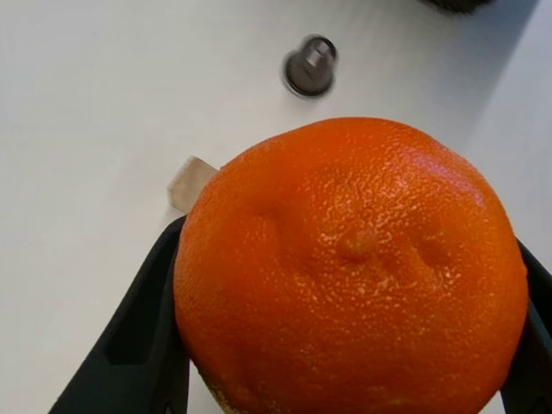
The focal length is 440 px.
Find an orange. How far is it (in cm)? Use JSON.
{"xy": [349, 287], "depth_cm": 6.7}
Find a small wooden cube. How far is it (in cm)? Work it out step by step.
Position in the image: (188, 184)
Endpoints: (173, 207), (204, 161)
Size in pixels = √((204 - 173)² + (207 - 161)²) = 55 px
Physical size ≈ 3.0 cm
Distance = focal length × physical size / size in pixels = 440 × 3.0 / 55 = 24.0 cm
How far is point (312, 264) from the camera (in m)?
0.068
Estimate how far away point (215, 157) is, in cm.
26.9
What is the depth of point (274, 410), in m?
0.071
